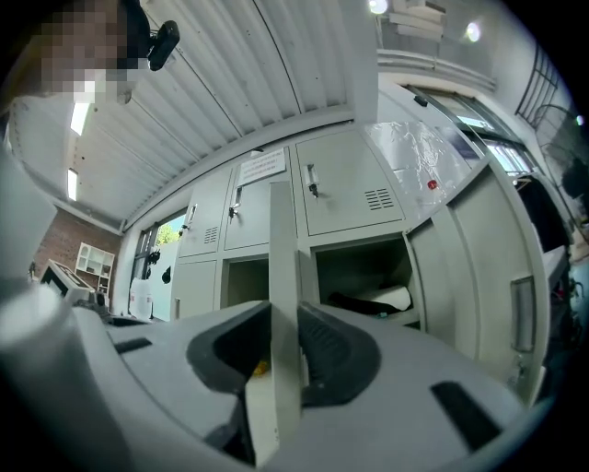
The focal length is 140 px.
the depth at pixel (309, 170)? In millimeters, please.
451mm, roughly.
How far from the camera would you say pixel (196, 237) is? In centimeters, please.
I'd estimate 53.7cm.
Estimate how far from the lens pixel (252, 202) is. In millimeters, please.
Looks like 487mm.
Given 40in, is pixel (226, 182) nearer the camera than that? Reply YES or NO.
YES
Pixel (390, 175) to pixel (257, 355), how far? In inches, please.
That's roughly 19.8in.
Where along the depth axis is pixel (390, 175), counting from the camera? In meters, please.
I'd say 0.345m.
